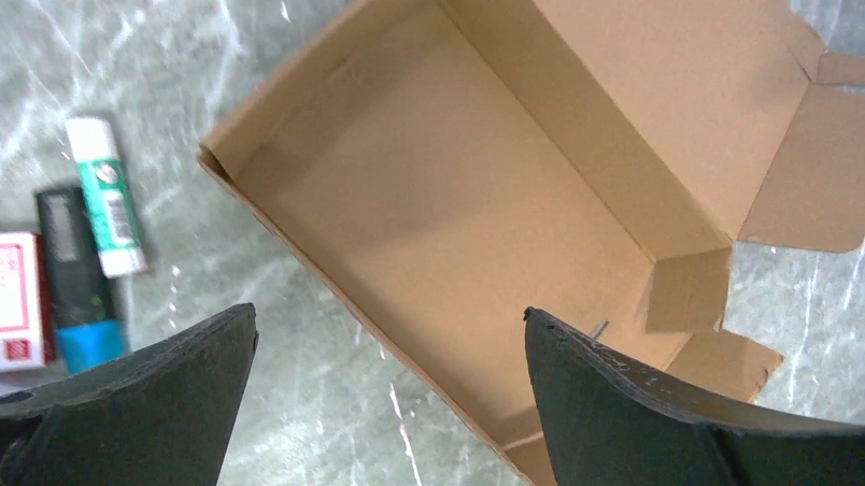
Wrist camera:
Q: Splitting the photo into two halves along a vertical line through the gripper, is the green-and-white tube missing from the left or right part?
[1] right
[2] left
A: 1
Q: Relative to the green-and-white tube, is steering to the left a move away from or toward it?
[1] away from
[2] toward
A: 2
